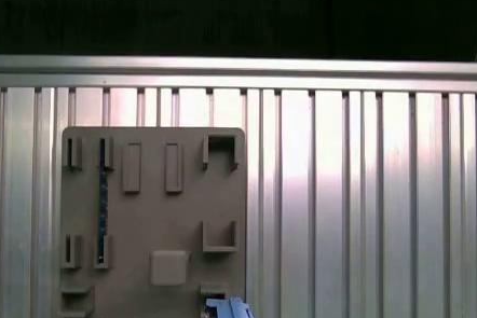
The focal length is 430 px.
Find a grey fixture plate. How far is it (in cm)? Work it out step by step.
Pixel: (152, 229)
Opposite edges: (61, 222), (246, 224)
Apparent span = sqrt((246 - 61)^2 + (224 - 222)^2) = 185 px
Physical span: about 20.7 cm
Depth = focal length * physical span / apparent span = 430 * 20.7 / 185 = 48.1 cm
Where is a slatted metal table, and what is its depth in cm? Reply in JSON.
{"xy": [384, 229], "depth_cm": 49.2}
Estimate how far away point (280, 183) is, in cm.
49.1
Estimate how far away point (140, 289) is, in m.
0.477
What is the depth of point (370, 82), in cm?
49.6
